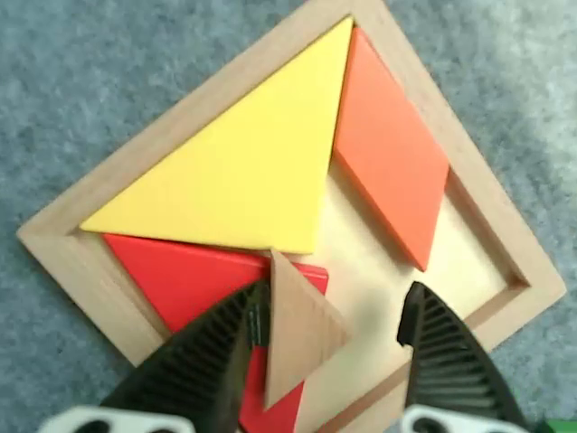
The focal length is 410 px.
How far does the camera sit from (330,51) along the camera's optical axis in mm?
116

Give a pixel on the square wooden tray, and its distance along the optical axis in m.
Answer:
(62,236), 0.119 m

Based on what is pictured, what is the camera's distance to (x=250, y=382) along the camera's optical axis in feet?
0.424

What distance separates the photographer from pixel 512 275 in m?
0.136

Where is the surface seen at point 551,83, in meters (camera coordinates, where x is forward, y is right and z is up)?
(0.130, 0.085, 0.043)

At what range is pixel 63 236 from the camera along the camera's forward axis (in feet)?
0.392

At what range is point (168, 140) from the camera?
11.7 cm

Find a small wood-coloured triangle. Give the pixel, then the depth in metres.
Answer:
(302, 329), 0.119 metres

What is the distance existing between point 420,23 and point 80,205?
4.51 inches

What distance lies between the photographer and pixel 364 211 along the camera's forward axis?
0.428 ft

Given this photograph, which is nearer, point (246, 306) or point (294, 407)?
point (246, 306)

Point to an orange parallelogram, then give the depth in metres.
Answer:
(388, 148), 0.121 metres

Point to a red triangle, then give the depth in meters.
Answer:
(181, 275), 0.121 meters

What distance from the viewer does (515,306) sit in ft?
0.432

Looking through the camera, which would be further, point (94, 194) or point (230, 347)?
point (94, 194)

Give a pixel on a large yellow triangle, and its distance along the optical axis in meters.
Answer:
(244, 172), 0.118 meters

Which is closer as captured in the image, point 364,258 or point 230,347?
point 230,347

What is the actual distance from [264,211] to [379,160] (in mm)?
37

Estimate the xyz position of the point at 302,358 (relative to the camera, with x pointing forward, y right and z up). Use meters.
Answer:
(0.121, 0.004, -0.042)

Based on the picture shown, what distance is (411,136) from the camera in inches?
4.75

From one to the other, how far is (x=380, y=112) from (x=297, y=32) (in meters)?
0.033

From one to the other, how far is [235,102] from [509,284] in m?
0.108
